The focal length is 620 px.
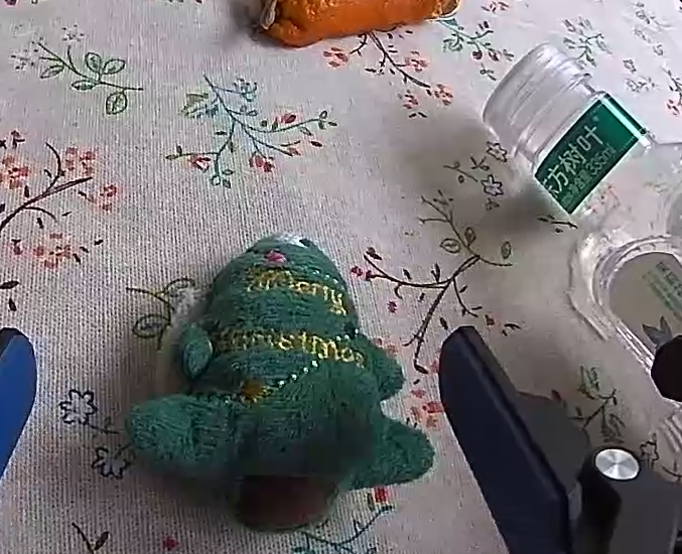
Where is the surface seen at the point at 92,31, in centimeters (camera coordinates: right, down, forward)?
(-8.2, -8.1, 18.4)

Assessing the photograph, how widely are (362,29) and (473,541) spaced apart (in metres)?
0.183

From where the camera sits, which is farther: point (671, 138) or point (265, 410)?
point (671, 138)

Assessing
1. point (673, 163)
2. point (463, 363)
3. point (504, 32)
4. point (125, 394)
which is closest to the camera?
point (463, 363)

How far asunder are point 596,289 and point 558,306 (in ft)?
0.062

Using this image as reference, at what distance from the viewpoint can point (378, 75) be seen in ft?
0.729

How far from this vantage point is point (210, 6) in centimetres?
20.9

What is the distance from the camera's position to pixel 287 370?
12.4 centimetres

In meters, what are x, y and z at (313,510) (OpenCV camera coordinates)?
(-0.004, 0.049, 0.123)

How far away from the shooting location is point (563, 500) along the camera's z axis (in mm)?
78

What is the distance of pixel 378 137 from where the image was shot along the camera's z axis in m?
0.205

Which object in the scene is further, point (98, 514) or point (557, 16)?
point (557, 16)

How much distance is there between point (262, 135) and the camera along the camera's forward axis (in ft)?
0.615

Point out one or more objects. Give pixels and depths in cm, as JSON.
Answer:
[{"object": "green knitted Christmas-tree toy", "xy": [279, 386], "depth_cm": 12.2}]

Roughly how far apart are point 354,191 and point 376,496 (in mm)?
91

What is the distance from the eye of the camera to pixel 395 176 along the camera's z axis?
199 millimetres

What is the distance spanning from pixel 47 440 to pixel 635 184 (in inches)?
6.94

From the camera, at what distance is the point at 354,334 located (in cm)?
14.2
